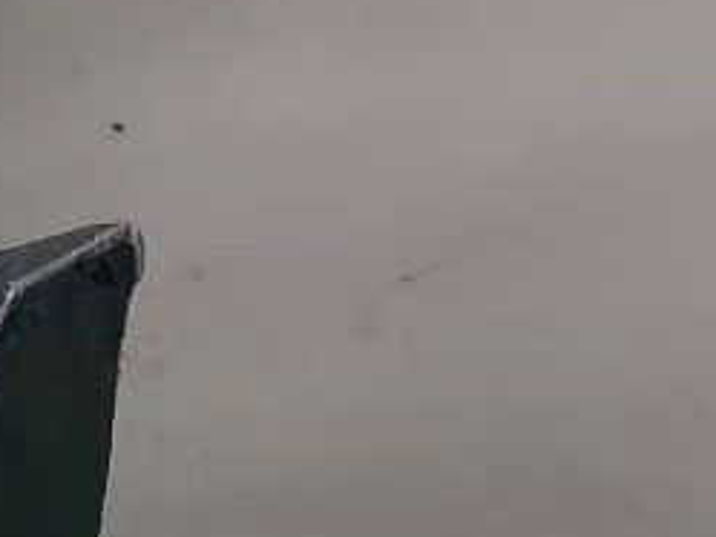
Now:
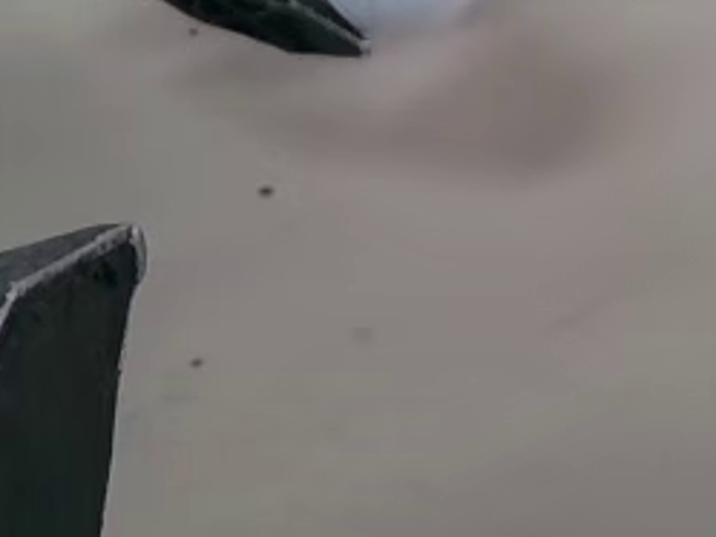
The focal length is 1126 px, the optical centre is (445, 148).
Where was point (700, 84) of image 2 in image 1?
[567, 66]
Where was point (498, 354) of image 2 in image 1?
[327, 308]
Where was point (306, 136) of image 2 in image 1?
[165, 79]
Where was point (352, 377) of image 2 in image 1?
[175, 318]
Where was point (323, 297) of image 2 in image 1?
[158, 237]
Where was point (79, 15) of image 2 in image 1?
out of view
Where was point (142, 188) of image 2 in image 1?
out of view
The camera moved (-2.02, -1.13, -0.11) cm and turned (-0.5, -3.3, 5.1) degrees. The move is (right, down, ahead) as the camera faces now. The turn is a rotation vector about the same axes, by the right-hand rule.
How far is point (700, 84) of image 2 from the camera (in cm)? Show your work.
In image 1: (567, 66)
Lens distortion: small
With the camera's turn undone = (567, 66) rotated by (0.5, 3.3, -5.1) degrees = (625, 42)
Disparity in x = 625 - 700 = -75 px
Pixels from centre = 625 - 445 = 180 px
Depth = (focal length * move right - pixels from centre * move ahead) / disparity = (1126 * (-2.02) - 180 * (-0.11)) / (-75) = (-2274.52 - (-19.8)) / (-75) = -2254.72 / (-75) = 30.1 cm
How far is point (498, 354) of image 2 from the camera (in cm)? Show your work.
In image 1: (327, 308)
Lens distortion: small
With the camera's turn undone = (327, 308) rotated by (0.5, 3.3, -5.1) degrees = (406, 304)
Disparity in x = 406 - 498 = -92 px
Pixels from centre = 406 - 445 = -39 px
Depth = (focal length * move right - pixels from centre * move ahead) / disparity = (1126 * (-2.02) - (-39) * (-0.11)) / (-92) = (-2274.52 - 4.29) / (-92) = -2278.81 / (-92) = 24.8 cm
